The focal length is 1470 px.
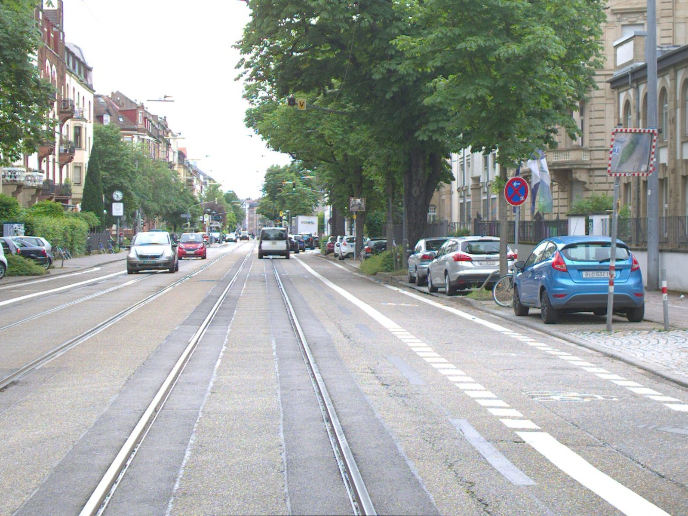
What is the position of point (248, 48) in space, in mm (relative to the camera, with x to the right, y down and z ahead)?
(-3504, -7614, 53797)

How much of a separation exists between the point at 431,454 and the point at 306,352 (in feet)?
26.4

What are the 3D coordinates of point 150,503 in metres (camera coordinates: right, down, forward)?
(-1.07, 1.34, 8.10)

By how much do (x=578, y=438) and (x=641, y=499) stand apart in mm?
2731

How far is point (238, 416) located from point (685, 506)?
449 cm

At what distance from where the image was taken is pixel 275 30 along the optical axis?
1863 inches

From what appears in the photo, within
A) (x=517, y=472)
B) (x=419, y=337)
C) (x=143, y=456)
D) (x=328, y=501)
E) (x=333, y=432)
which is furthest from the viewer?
(x=419, y=337)

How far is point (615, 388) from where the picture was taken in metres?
15.1

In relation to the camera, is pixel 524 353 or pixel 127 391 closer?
pixel 127 391

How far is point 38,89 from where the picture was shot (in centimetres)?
4845

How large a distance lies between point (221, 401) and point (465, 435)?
263cm

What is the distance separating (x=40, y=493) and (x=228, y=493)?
3.53 feet

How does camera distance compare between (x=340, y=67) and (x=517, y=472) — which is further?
(x=340, y=67)

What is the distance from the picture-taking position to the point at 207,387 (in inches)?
556

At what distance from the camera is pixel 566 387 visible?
14999mm

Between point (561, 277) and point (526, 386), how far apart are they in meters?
9.71

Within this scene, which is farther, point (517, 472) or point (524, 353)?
point (524, 353)

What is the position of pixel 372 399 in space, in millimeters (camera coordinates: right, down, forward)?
(258, 1260, 13205)

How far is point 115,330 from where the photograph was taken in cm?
2193

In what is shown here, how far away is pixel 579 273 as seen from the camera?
24.2 m

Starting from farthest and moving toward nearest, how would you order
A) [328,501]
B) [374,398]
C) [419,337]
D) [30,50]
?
1. [30,50]
2. [419,337]
3. [374,398]
4. [328,501]

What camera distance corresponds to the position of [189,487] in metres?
8.68

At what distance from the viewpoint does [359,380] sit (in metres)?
14.9
